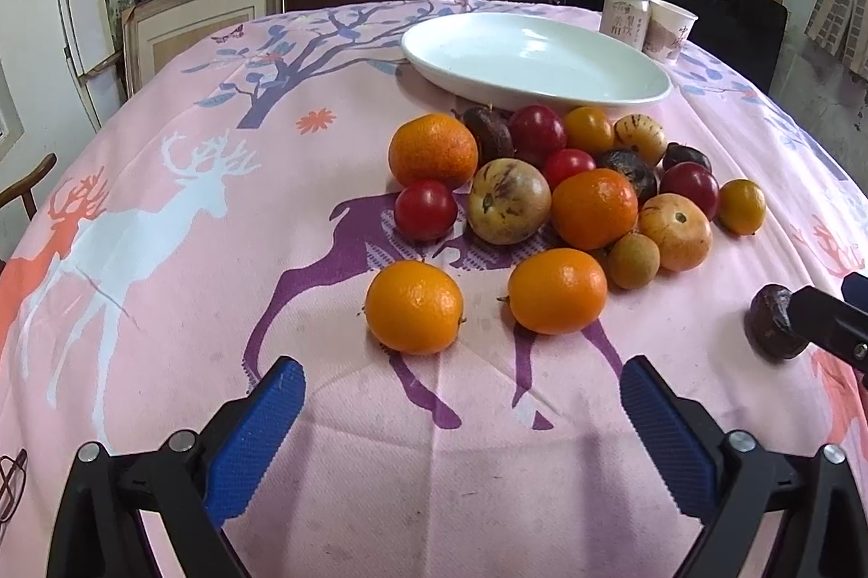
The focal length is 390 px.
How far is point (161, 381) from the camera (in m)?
0.13
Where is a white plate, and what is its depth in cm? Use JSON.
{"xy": [503, 60], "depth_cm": 35.7}
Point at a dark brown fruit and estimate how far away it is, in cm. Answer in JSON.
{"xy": [767, 322], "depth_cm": 14.6}
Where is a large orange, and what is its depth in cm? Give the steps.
Position in the image: (430, 147)
Edge pixels: (390, 148), (478, 152)
Apparent size = sqrt((478 - 390)**2 + (152 - 148)**2) = 88 px
Physical size ~ 4.5 cm
Depth = focal length * physical size / apparent size = 390 * 4.5 / 88 = 19.9 cm
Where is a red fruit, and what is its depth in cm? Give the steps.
Position in the image: (427, 207)
Edge pixels: (394, 210), (456, 210)
Apparent size = 456 - 394 = 62 px
Physical size ~ 2.9 cm
Depth = focal length * physical size / apparent size = 390 * 2.9 / 62 = 18.2 cm
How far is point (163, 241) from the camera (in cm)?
17.7
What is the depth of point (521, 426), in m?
0.13
